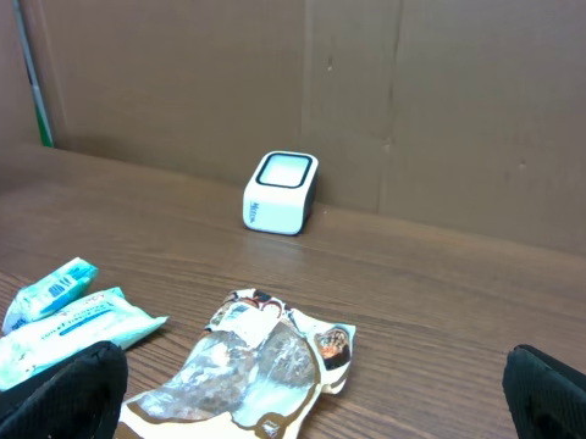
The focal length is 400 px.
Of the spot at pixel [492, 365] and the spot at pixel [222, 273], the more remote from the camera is the spot at pixel [222, 273].
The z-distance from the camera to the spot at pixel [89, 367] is 84 mm.
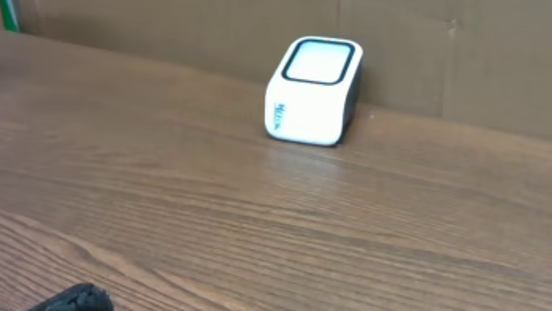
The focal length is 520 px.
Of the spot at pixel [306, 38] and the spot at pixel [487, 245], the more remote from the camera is the spot at pixel [306, 38].
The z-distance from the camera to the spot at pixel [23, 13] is 1020 mm.
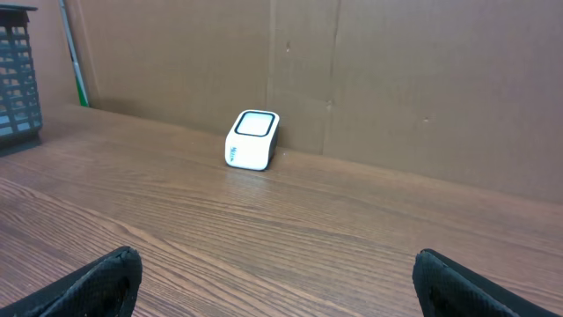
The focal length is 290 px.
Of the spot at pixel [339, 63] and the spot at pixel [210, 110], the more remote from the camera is the spot at pixel [210, 110].
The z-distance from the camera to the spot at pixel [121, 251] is 86 mm.
